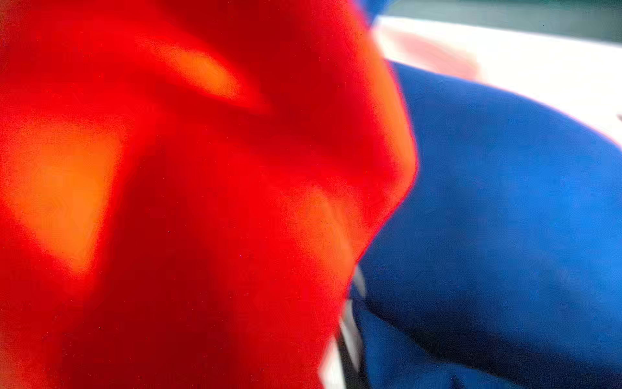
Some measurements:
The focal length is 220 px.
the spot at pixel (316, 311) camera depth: 6.8 cm
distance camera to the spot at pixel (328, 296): 7.1 cm
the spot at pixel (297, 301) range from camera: 6.6 cm
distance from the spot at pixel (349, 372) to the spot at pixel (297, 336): 1.6 cm
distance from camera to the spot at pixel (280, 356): 5.9 cm
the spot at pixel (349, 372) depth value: 5.9 cm
